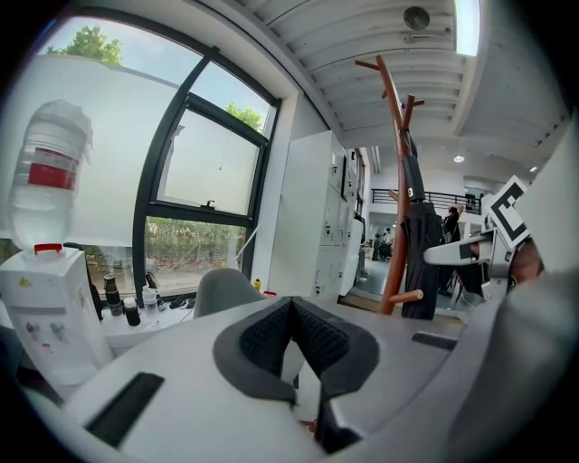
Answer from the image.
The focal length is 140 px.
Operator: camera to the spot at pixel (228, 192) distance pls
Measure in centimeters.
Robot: 110.0
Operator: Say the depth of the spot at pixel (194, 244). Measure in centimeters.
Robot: 95.0
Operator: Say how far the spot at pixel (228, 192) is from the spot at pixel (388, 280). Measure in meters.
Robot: 1.216
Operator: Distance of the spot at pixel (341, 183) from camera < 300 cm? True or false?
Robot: True
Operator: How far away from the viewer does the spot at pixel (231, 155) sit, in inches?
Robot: 41.1
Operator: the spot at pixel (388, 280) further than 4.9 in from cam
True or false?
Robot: True
